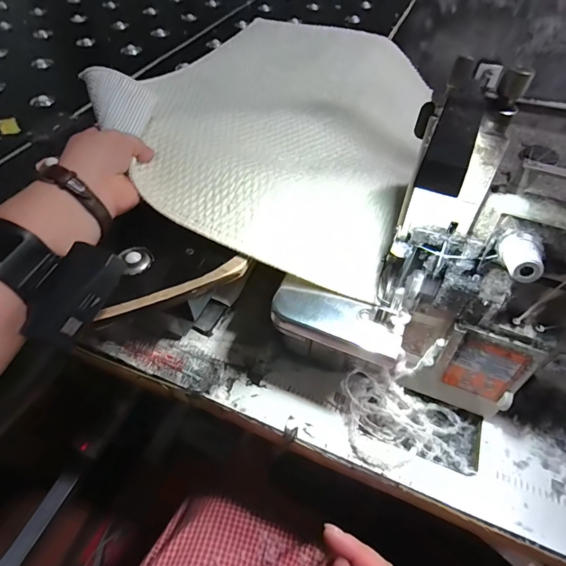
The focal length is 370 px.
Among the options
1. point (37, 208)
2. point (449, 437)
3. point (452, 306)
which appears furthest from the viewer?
point (449, 437)

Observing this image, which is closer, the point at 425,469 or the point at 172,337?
the point at 425,469

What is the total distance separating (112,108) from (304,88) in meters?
0.283

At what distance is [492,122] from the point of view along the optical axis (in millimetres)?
245

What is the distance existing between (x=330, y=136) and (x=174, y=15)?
0.562 m

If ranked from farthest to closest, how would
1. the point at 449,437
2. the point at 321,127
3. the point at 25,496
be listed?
the point at 25,496 → the point at 321,127 → the point at 449,437

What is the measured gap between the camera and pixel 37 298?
241 millimetres

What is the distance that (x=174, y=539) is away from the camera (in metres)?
0.464

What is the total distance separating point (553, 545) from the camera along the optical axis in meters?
0.299

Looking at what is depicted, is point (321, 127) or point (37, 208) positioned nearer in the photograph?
point (37, 208)

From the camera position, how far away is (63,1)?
2.673ft

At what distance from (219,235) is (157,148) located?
0.124 metres

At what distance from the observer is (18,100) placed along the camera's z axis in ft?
1.730

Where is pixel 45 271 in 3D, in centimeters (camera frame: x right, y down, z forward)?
(-15.8, -0.7, 24.8)

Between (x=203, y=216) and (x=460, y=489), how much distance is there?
1.093 feet

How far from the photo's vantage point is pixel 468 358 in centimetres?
31.9

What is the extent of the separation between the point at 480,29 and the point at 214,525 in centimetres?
178.0

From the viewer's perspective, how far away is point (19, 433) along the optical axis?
2.524ft

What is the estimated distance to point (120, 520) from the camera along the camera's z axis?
2.954 feet

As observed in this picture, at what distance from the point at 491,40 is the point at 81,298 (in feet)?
5.777

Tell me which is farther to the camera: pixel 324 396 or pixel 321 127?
pixel 321 127

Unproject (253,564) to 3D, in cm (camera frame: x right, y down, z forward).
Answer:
(-3.7, 34.8, 46.0)

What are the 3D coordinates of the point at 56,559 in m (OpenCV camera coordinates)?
(-0.507, 0.619, 0.834)
